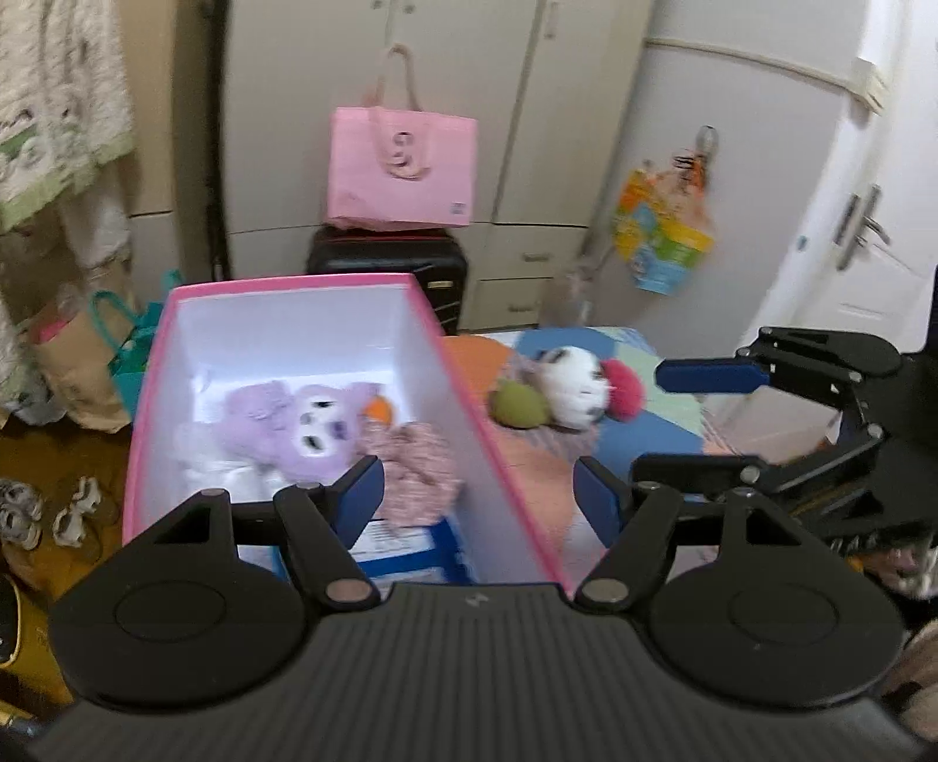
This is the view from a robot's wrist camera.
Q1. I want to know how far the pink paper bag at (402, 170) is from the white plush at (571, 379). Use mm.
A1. 686 mm

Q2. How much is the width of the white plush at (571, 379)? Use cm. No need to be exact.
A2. 6 cm

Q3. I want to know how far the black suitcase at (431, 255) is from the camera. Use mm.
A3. 938 mm

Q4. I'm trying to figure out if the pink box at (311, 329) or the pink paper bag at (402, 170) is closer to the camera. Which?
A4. the pink box

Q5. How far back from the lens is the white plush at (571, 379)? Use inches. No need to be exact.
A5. 15 in

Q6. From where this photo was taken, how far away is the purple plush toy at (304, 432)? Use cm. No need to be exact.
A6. 27 cm

